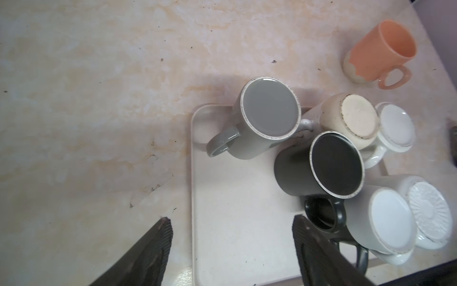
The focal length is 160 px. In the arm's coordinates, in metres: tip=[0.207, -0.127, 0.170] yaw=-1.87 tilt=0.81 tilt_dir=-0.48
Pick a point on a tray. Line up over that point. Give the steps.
Tray: pixel (243, 211)
Spot straight below the gripper: (209, 207)
Gap right in the image ≈ 0.053 m
Gap up in the image ≈ -0.007 m
Image right, in the arm's axes = (cos(yaw), sin(yaw)) = (cos(-1.87), sin(-1.87)) = (-0.295, -0.956)
Image up, in the arm's axes = (-sin(yaw), cos(yaw)) = (0.956, -0.295)
Move = gap right * image right + gap up * image up = 0.053 * (-0.295, -0.956) + (-0.007) * (0.956, -0.295) = (-0.022, -0.049) m
New position = tip + move = (0.207, -0.127) + (-0.022, -0.049) = (0.185, -0.176) m
Distance to move = sqrt((-0.022)^2 + (-0.049)^2) = 0.054 m
Already lined up (within 0.02 m)? 0.054 >= 0.02, so no
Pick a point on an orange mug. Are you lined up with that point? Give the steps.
Orange mug: pixel (380, 54)
Spot straight below the gripper: (209, 207)
Gap right in the image ≈ 0.316 m
Gap up in the image ≈ 0.258 m
Image right, in the arm's axes = (cos(yaw), sin(yaw)) = (cos(-1.87), sin(-1.87)) = (-0.295, -0.956)
Image up, in the arm's axes = (-sin(yaw), cos(yaw)) = (0.956, -0.295)
Move = gap right * image right + gap up * image up = 0.316 * (-0.295, -0.956) + 0.258 * (0.956, -0.295) = (0.153, -0.378) m
New position = tip + move = (0.207, -0.127) + (0.153, -0.378) = (0.360, -0.505) m
Distance to move = sqrt(0.153^2 + (-0.378)^2) = 0.408 m
Lined up (within 0.02 m)? 0.408 >= 0.02, so no
